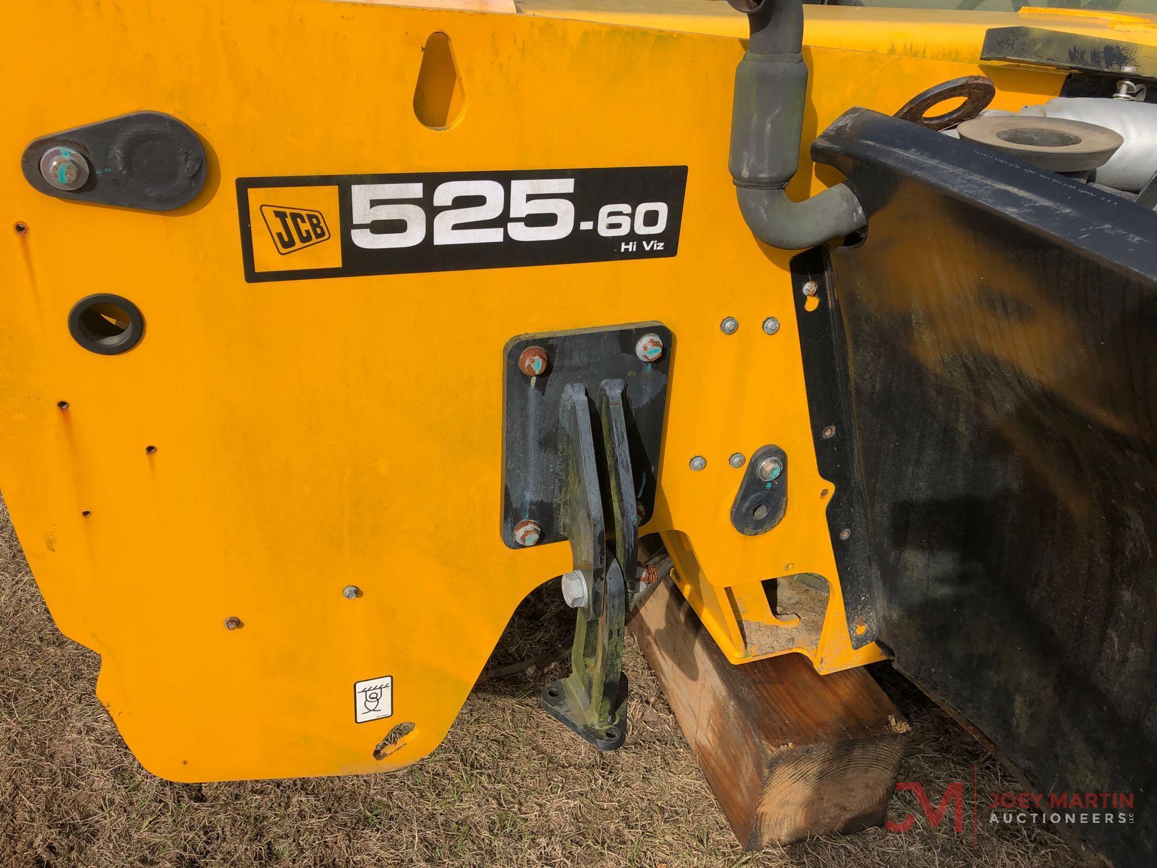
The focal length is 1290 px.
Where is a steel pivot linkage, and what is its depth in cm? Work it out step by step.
Location: (586, 493)
Edges: (583, 333), (597, 746)
Size in pixels = sqrt((597 - 583)**2 + (746 - 333)**2) = 413 px
Physical size ~ 52.7 cm
Depth = focal length * physical size / size in pixels = 1290 * 52.7 / 413 = 164.6 cm
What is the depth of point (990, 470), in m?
1.66
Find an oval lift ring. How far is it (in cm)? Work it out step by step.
Location: (945, 92)
Edges: (894, 116), (995, 87)
Size in pixels = sqrt((995 - 894)**2 + (116 - 87)**2) = 105 px
Physical size ~ 13.2 cm
Depth = focal length * physical size / size in pixels = 1290 * 13.2 / 105 = 162.2 cm
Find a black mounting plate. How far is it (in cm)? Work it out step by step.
Location: (546, 414)
Edges: (502, 539), (650, 322)
Size in pixels = sqrt((650 - 502)**2 + (539 - 322)**2) = 263 px
Physical size ~ 33.4 cm
Depth = focal length * physical size / size in pixels = 1290 * 33.4 / 263 = 163.8 cm
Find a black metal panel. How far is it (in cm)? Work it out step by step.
Location: (837, 436)
Edges: (861, 644), (902, 121)
Size in pixels = sqrt((902 - 861)**2 + (644 - 121)**2) = 525 px
Physical size ~ 74.2 cm
Depth = focal length * physical size / size in pixels = 1290 * 74.2 / 525 = 182.3 cm
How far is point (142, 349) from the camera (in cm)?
143.2
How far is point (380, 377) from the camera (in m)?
1.53
